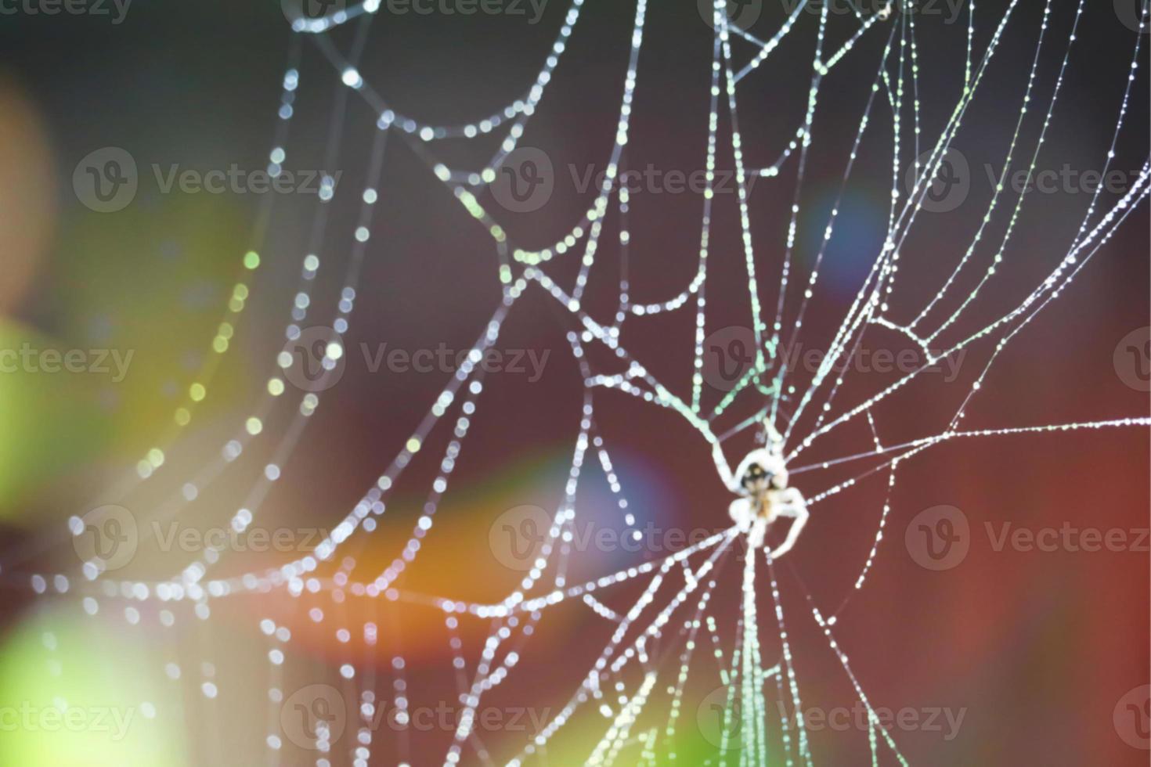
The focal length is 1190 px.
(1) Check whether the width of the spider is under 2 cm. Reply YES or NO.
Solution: YES.
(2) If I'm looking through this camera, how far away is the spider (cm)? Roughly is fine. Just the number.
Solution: 12
